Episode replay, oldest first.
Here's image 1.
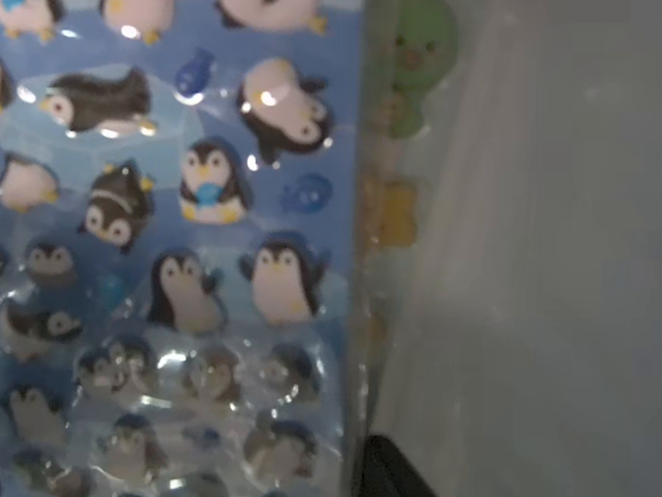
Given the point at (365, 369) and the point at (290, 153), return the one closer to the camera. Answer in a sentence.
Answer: The point at (290, 153) is in front.
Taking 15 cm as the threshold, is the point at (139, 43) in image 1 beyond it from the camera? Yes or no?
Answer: No
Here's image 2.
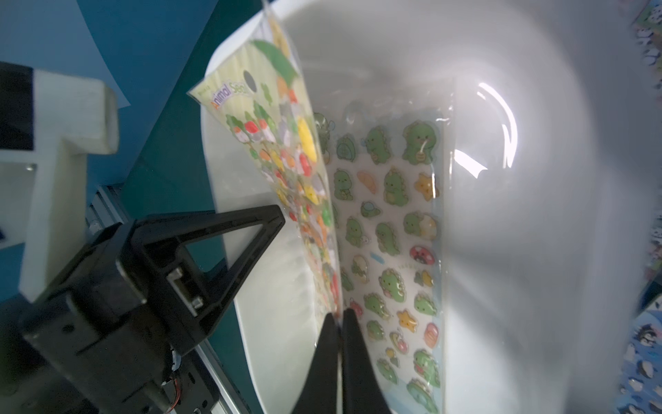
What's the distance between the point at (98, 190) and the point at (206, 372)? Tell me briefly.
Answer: approx 37.6 cm
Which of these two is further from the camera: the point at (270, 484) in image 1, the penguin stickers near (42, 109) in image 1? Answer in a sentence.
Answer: The point at (270, 484) in image 1 is deeper.
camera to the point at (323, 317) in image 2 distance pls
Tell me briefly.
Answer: 18.1 cm, roughly.
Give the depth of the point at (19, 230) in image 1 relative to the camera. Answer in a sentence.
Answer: It's roughly 7.9 cm from the lens.
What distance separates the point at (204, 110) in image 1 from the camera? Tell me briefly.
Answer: 7.4 cm or so.
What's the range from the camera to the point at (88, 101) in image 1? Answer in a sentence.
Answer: It's roughly 7.0 cm from the lens.
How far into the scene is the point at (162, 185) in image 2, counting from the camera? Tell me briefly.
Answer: 38.4 cm, roughly.
